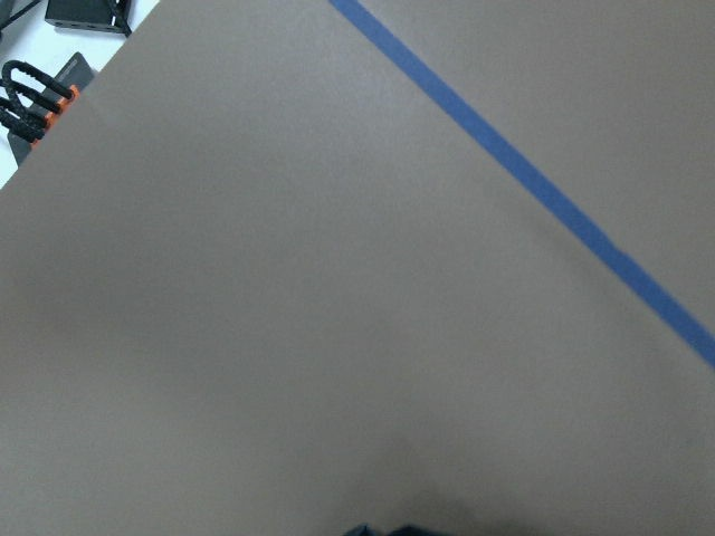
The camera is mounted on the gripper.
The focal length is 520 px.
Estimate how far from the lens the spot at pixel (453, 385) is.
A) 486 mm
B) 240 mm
B
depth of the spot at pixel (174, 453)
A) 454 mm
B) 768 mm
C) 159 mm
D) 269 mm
D
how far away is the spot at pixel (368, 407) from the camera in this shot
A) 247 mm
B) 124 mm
A
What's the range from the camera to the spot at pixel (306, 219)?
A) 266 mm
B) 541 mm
A
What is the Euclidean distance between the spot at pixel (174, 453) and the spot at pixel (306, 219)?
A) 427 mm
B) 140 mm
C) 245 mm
B
